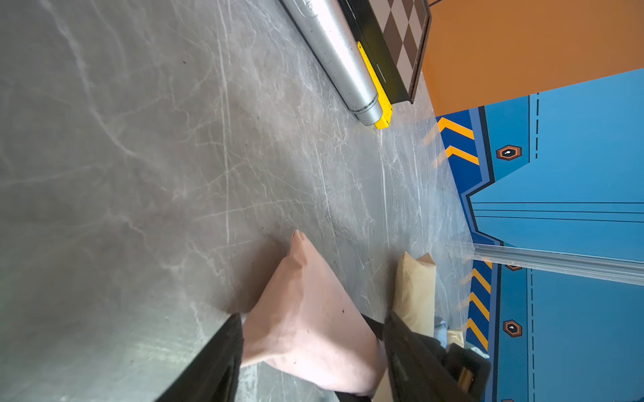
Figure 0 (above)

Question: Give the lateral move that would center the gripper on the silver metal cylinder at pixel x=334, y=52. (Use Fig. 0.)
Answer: Maybe 0.016 metres to the right.

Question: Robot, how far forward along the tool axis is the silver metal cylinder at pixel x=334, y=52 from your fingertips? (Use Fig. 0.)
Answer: Roughly 0.153 metres.

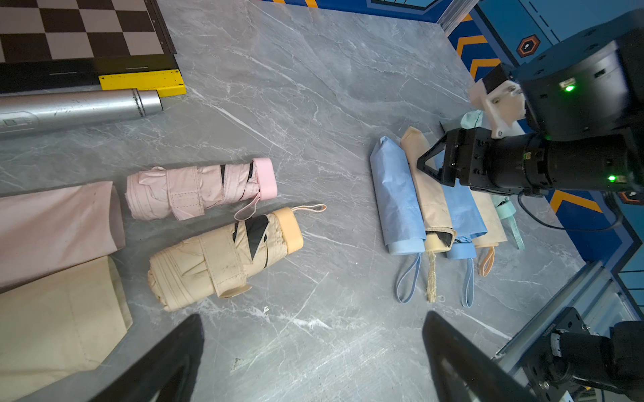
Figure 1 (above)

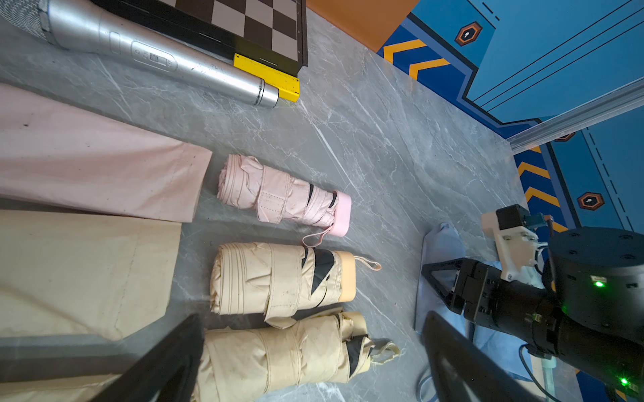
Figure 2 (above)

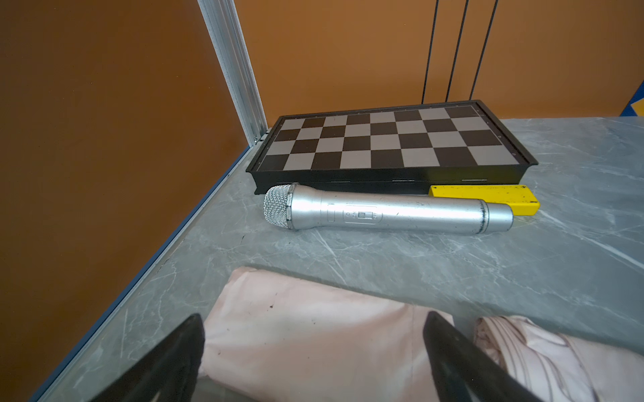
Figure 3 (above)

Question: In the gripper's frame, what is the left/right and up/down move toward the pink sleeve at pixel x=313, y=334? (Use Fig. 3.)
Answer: Shift it 0.001 metres to the left and 0.066 metres down.

